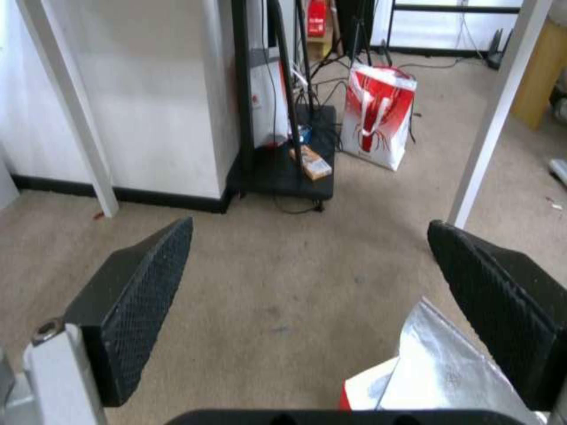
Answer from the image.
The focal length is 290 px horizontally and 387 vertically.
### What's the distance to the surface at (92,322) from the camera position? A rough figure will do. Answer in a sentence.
The camera is separated from the surface at (92,322) by 0.06 meters.

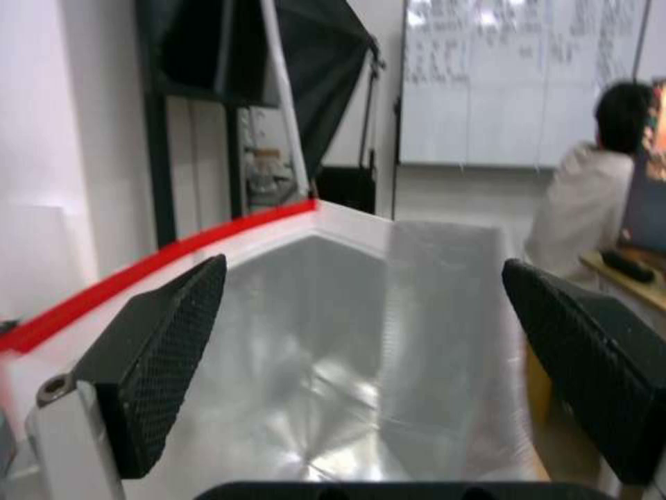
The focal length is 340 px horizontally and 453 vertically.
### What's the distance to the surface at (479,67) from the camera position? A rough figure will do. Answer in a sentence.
The camera is separated from the surface at (479,67) by 2.13 meters.

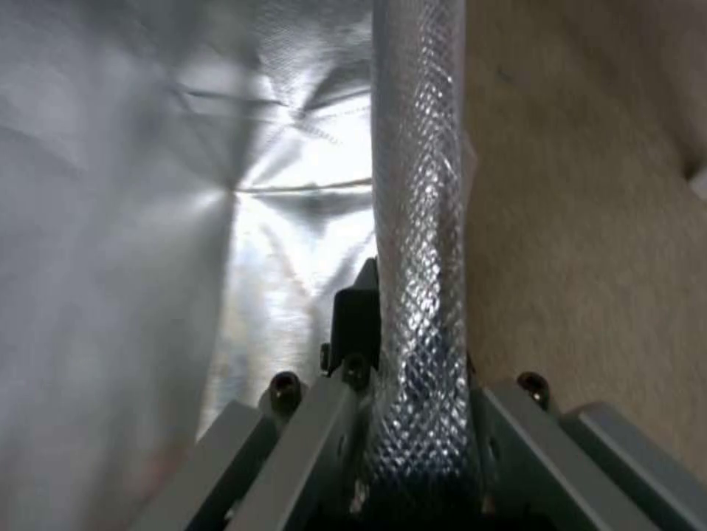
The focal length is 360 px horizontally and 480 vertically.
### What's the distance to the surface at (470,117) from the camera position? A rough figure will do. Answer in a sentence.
The camera is separated from the surface at (470,117) by 0.48 meters.

